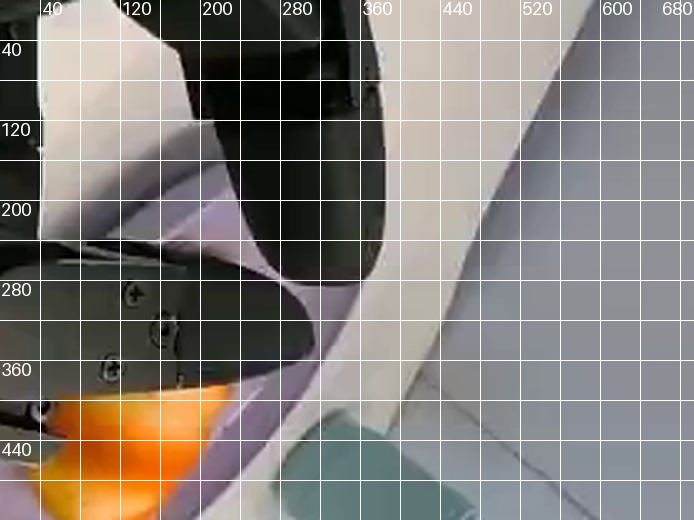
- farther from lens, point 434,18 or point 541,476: point 541,476
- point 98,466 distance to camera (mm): 286
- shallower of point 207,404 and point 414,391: point 207,404
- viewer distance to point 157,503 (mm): 309
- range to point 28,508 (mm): 337
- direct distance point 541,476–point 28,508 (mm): 373
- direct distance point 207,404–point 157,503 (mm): 38
